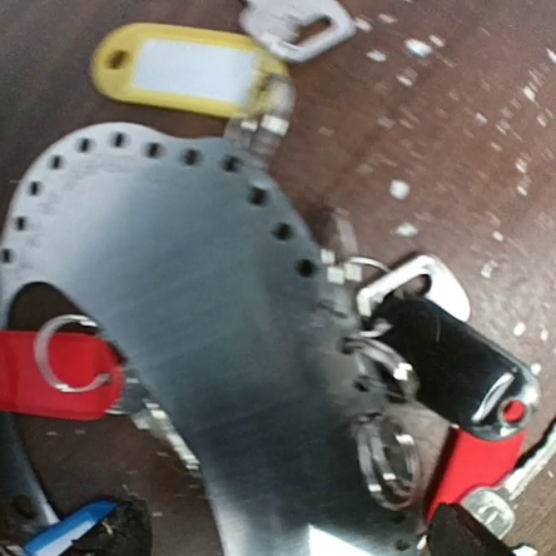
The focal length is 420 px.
> If the black tag at (448,357) were slid straight up to the top edge of the photo, would it still be in the left half?
No
> To centre the black tag at (448,357), which direction would be counterproductive to pan, left or right?
Left
> If a scanner swept across the photo starting from its left edge, which would it reach first, the yellow tag at (185,64) or the red tag at (41,372)?
The red tag
> If a text caption were centered exactly between the yellow tag at (185,64) and the red tag at (41,372), on which side of the caption would the red tag at (41,372) be: right or left?
Left
